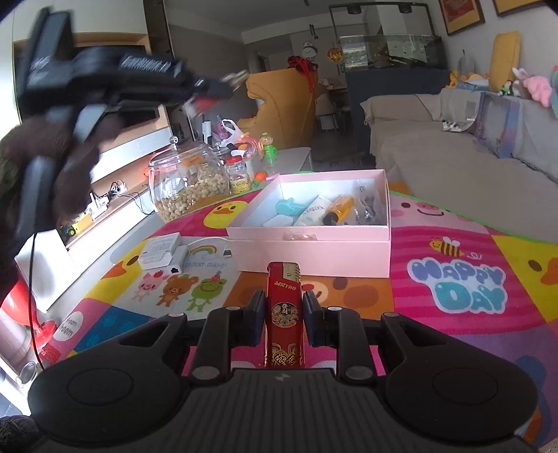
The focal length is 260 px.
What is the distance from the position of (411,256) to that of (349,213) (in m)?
0.148

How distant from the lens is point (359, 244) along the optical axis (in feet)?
0.894

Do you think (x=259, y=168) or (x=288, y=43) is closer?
(x=259, y=168)

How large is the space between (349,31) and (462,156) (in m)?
4.721

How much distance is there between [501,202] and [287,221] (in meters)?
0.544

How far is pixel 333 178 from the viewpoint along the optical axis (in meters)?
0.444

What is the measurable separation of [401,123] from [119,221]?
243.0 cm

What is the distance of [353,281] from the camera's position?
294 mm

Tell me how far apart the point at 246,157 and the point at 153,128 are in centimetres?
210.2

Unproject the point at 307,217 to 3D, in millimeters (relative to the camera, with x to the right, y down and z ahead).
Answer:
(38, -28, 402)

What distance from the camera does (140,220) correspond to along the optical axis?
88.58 inches

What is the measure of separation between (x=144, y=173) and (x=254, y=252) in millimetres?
2703

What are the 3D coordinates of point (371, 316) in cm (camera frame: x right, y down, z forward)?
(8.9, 8.2, 24.3)

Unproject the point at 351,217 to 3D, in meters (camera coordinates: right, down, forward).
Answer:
(0.112, -0.028, 0.414)

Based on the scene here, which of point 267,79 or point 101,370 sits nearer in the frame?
point 101,370

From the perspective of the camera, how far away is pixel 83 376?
1.69 inches

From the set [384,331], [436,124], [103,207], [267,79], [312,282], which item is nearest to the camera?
[384,331]

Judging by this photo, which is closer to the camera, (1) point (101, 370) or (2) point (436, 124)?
(1) point (101, 370)

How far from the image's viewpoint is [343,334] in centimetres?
7.7

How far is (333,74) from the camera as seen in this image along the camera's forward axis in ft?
14.304

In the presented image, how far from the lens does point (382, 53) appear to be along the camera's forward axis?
186.3cm

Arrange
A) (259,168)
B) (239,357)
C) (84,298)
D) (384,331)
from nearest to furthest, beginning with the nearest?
1. (384,331)
2. (239,357)
3. (84,298)
4. (259,168)

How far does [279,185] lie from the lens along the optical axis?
0.476 m
